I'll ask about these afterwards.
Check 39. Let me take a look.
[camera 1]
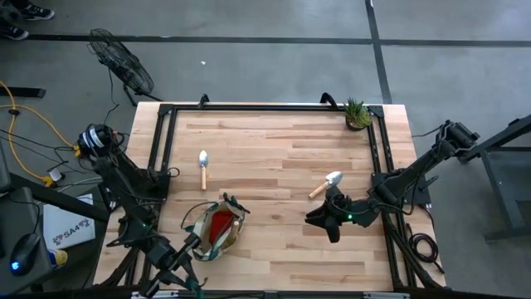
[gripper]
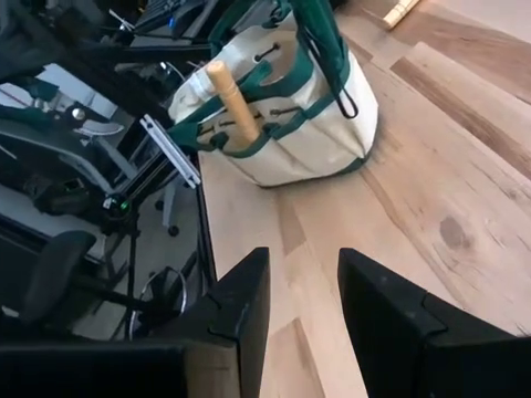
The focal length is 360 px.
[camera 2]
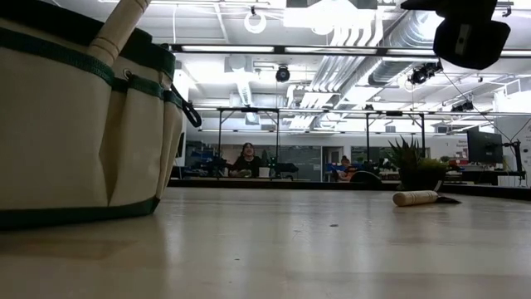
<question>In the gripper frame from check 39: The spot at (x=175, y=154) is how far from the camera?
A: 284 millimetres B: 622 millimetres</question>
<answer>B</answer>
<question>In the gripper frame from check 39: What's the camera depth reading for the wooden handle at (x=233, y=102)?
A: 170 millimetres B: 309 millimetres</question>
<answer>B</answer>
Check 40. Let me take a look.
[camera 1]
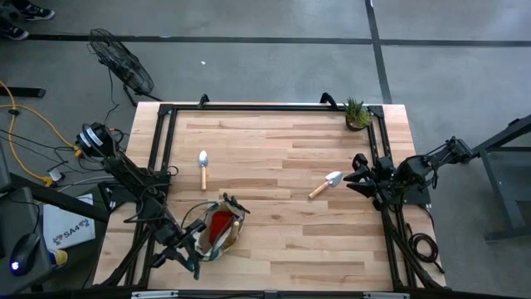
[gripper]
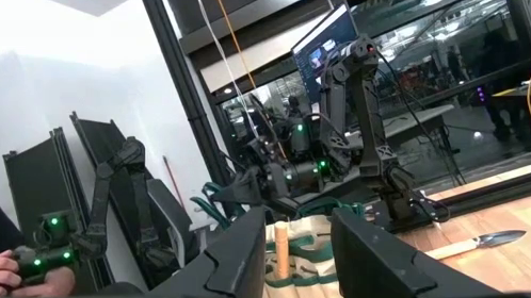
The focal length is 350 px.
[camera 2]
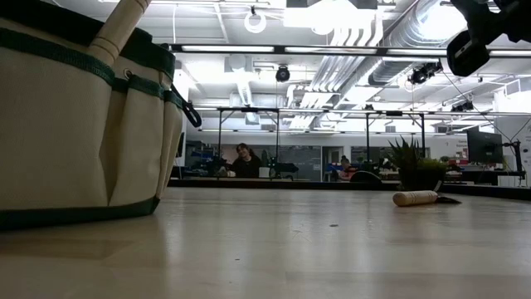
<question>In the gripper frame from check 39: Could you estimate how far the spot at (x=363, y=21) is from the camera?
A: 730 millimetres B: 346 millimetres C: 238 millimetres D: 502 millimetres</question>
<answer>D</answer>
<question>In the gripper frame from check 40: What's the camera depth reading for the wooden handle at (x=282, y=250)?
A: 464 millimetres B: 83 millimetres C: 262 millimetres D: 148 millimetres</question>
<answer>A</answer>
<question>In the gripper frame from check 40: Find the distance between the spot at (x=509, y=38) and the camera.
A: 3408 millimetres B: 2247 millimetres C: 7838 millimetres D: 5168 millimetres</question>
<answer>A</answer>
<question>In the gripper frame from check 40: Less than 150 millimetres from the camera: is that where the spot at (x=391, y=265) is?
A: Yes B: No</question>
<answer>A</answer>
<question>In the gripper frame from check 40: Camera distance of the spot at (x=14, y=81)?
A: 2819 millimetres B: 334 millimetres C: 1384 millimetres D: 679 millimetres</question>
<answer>A</answer>
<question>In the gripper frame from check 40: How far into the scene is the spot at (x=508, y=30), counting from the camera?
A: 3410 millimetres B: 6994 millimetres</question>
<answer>A</answer>
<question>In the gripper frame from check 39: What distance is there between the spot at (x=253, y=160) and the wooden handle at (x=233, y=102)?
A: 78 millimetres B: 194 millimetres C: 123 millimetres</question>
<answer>A</answer>
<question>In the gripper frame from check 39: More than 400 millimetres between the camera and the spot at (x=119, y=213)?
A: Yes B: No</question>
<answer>A</answer>
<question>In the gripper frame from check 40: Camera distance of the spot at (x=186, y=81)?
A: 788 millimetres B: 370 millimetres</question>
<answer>A</answer>
